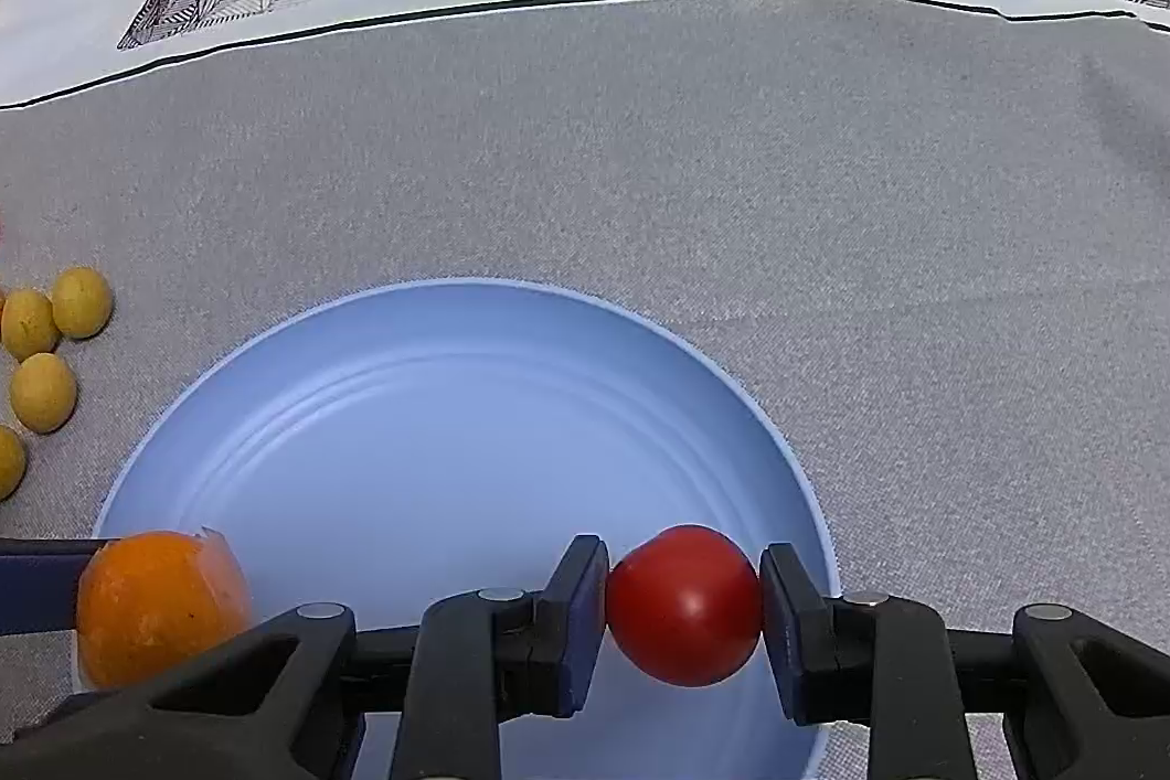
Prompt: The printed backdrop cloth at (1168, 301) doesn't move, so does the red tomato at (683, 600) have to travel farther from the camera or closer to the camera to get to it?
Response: farther

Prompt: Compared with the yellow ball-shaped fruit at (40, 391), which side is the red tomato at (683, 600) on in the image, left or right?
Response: right

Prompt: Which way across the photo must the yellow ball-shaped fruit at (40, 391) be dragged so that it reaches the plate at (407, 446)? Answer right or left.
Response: right

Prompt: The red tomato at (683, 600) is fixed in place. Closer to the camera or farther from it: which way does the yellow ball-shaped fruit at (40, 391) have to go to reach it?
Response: closer

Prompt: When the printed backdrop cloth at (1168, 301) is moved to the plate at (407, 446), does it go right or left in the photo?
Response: left

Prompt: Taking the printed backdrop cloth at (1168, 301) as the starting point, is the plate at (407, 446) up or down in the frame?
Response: down

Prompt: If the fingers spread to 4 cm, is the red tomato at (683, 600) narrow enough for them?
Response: yes

